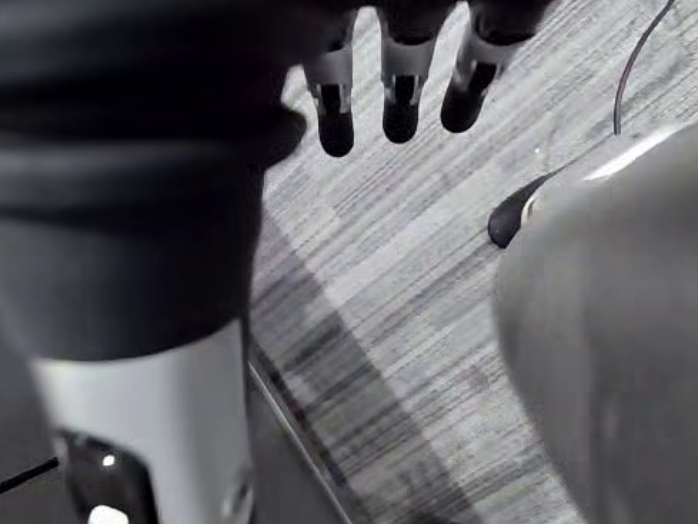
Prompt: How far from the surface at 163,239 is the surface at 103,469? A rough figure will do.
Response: 4 centimeters

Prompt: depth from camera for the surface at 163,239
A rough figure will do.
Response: 5 centimeters

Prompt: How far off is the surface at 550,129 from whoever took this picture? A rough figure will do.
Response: 58 centimeters

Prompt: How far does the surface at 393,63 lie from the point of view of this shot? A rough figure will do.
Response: 13 centimeters

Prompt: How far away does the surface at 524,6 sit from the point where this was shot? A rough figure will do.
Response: 8 centimeters

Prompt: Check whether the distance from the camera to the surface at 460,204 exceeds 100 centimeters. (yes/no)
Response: No

